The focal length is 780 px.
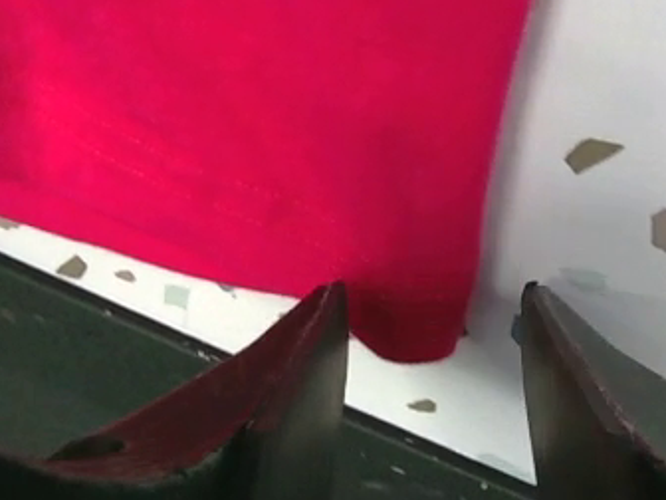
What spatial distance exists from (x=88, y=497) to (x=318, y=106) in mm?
106

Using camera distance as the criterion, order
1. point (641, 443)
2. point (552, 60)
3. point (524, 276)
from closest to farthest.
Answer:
point (641, 443), point (552, 60), point (524, 276)

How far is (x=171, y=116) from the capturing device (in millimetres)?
157

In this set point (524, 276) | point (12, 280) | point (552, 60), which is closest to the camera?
point (552, 60)

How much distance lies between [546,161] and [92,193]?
0.095 meters

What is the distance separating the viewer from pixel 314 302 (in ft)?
0.445

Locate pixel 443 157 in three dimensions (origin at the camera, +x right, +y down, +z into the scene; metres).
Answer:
(0.020, -0.017, 0.140)

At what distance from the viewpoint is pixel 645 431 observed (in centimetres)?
7.8

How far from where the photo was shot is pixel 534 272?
0.148m

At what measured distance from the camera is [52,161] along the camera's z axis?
0.560ft

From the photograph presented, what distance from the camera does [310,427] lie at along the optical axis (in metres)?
0.110

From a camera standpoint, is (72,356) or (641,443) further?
(72,356)

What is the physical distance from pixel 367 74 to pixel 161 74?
1.64 inches

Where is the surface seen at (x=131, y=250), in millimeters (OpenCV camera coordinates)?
(-44, 0, 181)

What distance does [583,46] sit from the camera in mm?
124

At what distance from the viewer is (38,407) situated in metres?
0.222

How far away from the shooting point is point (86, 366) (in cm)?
20.8

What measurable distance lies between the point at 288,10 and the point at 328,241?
1.79 inches

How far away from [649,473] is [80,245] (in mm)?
156

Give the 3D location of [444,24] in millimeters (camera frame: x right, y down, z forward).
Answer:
(19, -38, 128)

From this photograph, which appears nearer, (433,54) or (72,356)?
(433,54)

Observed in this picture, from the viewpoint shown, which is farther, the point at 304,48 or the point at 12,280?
the point at 12,280
